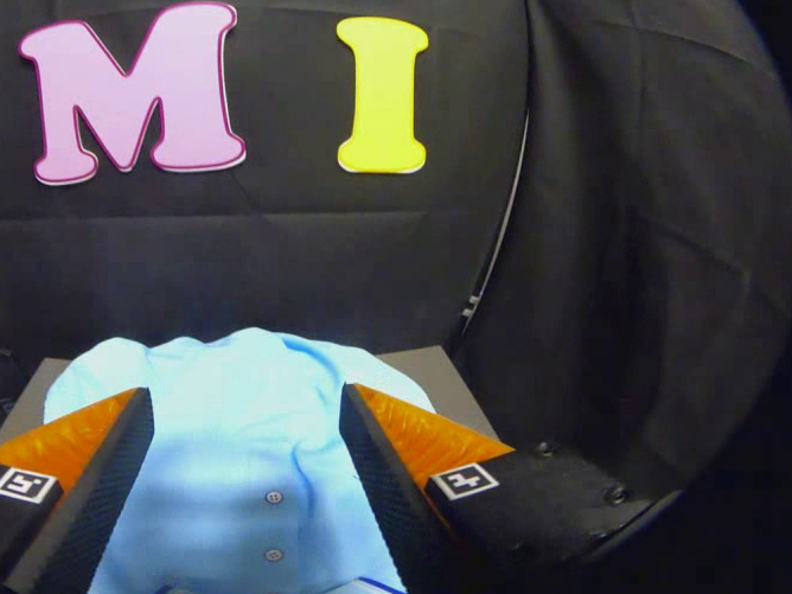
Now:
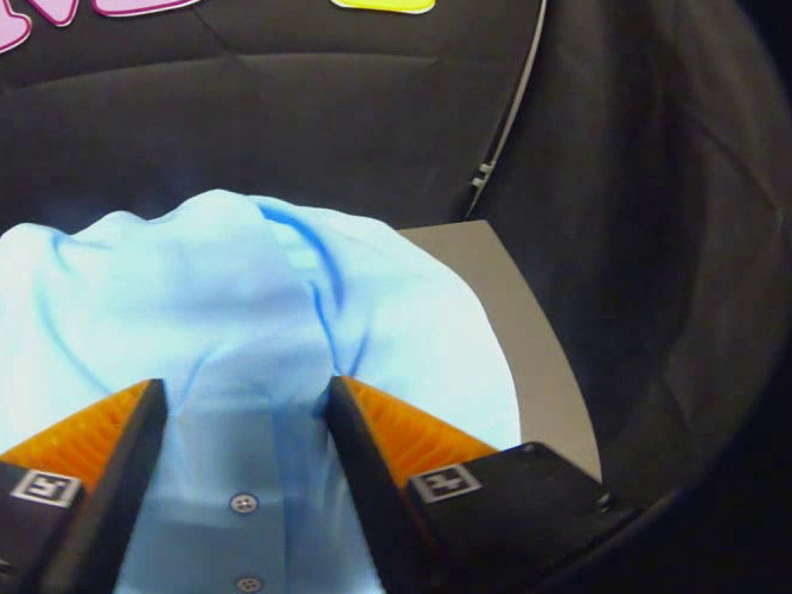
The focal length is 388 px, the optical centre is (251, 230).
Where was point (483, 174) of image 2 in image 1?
[471, 305]
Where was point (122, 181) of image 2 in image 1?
[158, 309]
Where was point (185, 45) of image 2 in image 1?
[223, 201]
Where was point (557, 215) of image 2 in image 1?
[538, 331]
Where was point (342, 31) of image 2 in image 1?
[349, 192]
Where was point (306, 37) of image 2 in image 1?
[320, 197]
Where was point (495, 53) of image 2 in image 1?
[477, 199]
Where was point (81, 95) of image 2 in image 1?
[133, 233]
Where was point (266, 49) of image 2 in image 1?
[287, 207]
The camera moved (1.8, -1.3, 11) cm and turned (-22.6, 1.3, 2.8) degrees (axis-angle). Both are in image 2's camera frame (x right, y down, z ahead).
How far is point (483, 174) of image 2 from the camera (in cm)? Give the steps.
Match in image 1: (471, 305)
Lens distortion: too large to triangulate
Depth by eye ≈ 64.7 cm
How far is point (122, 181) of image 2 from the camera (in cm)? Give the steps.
Match in image 1: (158, 309)
Lens distortion: too large to triangulate
Depth by eye ≈ 57.4 cm
